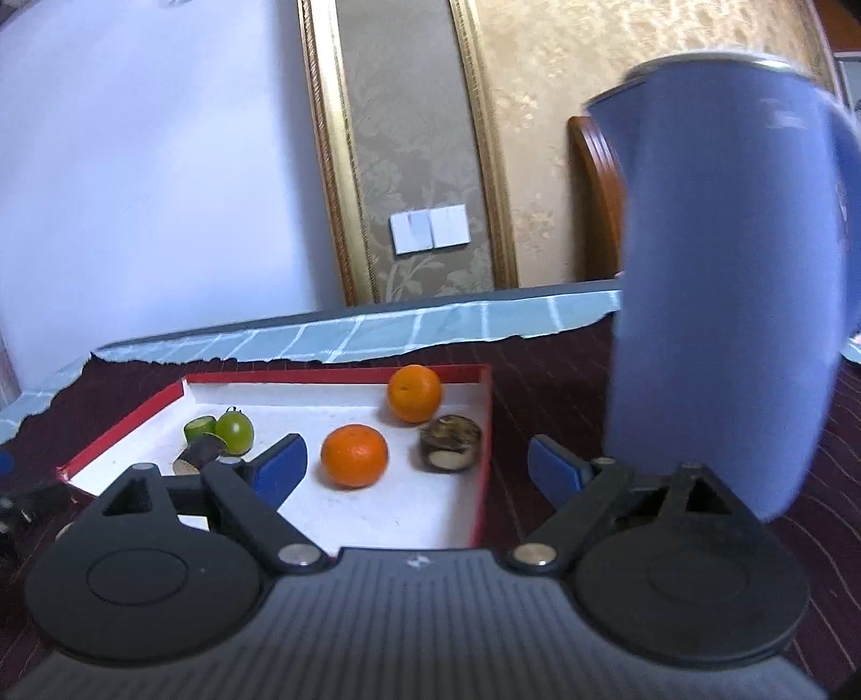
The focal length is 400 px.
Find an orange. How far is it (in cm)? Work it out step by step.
Position in the image: (354, 453)
Edge pixels: (320, 456), (388, 456)
Span in pixels = 388 - 320 = 68 px
Physical span: about 4.2 cm
Depth = focal length * physical span / span in pixels = 400 * 4.2 / 68 = 24.7 cm
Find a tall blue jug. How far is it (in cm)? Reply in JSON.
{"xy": [736, 319], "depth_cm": 12.6}
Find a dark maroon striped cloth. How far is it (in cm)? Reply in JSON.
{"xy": [548, 382], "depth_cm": 33.1}
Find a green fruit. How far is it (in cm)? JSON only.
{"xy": [234, 428], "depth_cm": 28.2}
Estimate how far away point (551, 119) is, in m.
0.900
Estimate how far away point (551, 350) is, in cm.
38.4
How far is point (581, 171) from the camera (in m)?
0.952
